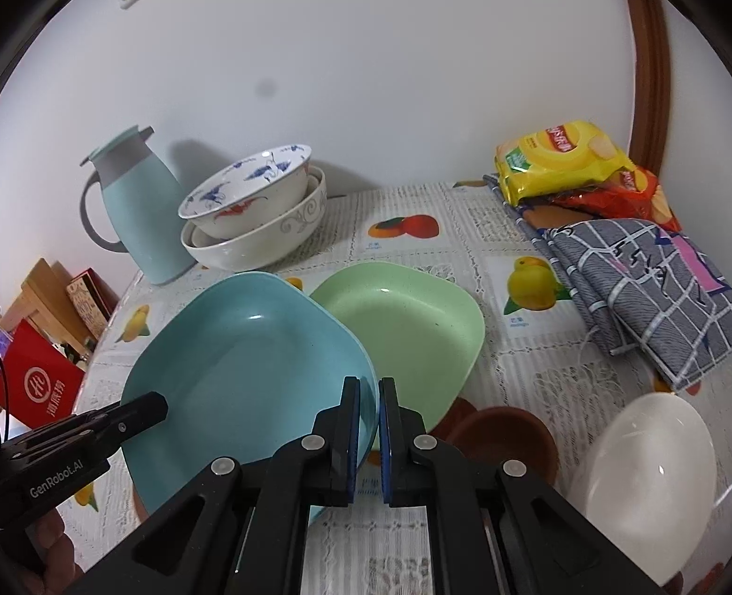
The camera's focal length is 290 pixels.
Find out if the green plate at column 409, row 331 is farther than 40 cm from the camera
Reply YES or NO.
NO
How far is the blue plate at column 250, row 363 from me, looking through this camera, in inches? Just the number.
6.1
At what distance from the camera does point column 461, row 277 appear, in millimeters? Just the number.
263
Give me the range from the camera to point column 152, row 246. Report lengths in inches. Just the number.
12.8
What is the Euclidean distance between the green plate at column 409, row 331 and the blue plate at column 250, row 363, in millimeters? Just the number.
128
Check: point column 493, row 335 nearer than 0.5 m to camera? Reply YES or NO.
YES
